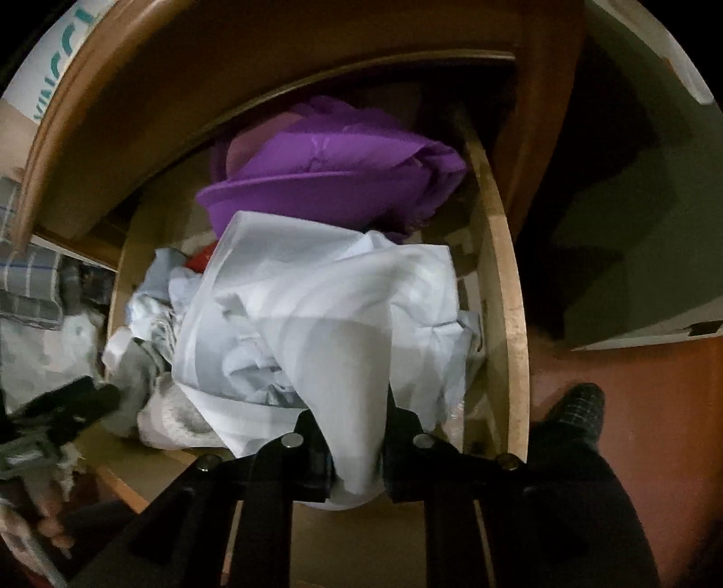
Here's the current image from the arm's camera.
If I'm looking through this camera, how far away is the point at (210, 335) (meters)? Format: JSON
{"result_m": 0.117}
If I'm looking through this camera, how far away is the point at (351, 454) (meters)? Format: JSON
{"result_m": 0.076}
If I'm looking through this camera, how far away is the point at (138, 216) (meters)? Format: JSON
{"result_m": 0.248}
If I'm looking through this camera, how far away is the point at (392, 474) (meters)? Format: JSON
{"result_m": 0.065}
If I'm looking through this camera, how far away is the point at (575, 365) (meters)? Format: JSON
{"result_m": 0.321}
